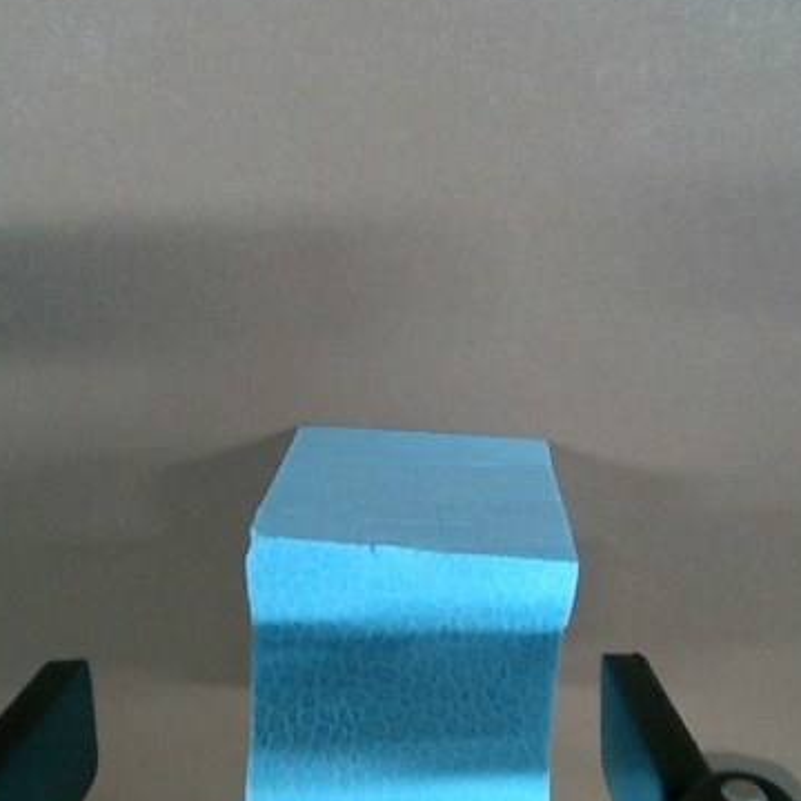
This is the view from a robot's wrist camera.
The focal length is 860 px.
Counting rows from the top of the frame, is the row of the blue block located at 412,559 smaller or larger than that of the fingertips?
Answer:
smaller
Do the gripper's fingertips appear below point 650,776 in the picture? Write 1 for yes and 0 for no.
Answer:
0
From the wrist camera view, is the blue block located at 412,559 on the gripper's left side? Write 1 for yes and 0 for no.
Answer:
0
